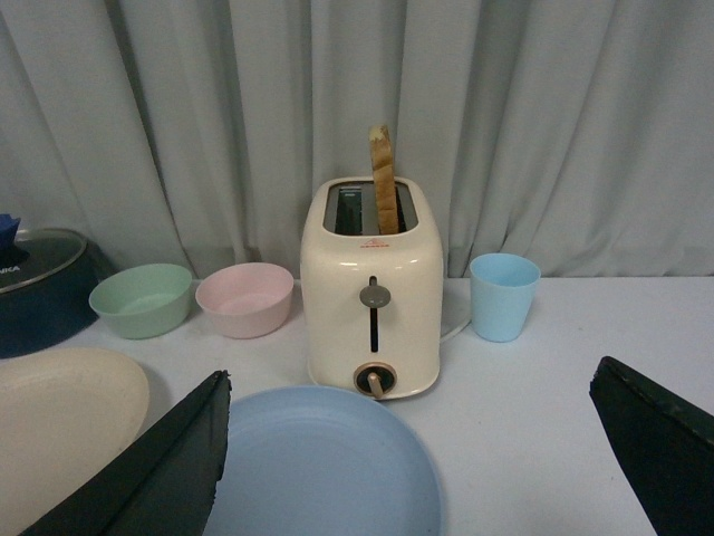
To reach the blue cup, does the blue plate at (324,462) need to go left or right, judging by the image?
Answer: Right.
Horizontal position check: is the cream plate at (73,402) right or left of the blue cup in the image?
Answer: Left.
is the toaster within 12 centimeters of the gripper fingertips, measured straight-line? Answer yes or no.
Answer: No.
